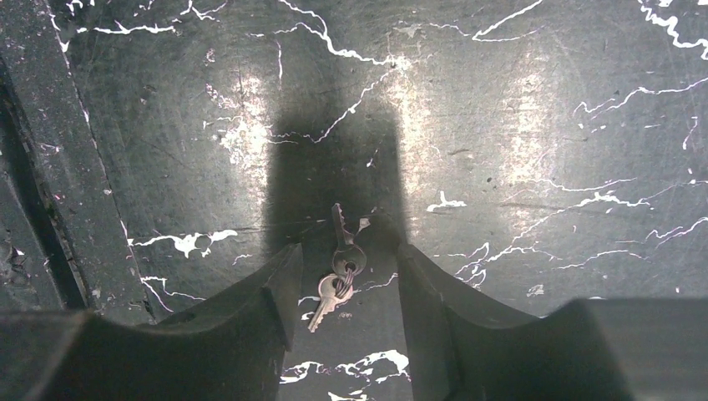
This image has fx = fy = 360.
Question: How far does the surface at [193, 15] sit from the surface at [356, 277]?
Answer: 0.117 m

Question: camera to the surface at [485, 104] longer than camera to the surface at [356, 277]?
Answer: no

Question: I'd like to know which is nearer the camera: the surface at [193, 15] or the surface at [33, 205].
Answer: the surface at [193, 15]

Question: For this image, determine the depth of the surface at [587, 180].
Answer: 0.150 m

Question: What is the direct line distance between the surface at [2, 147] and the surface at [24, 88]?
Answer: 0.026 m

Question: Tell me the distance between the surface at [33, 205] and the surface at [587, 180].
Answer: 0.227 m

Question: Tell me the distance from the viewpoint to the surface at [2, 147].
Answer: 0.136 m

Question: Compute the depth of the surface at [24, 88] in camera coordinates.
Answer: 0.129 m

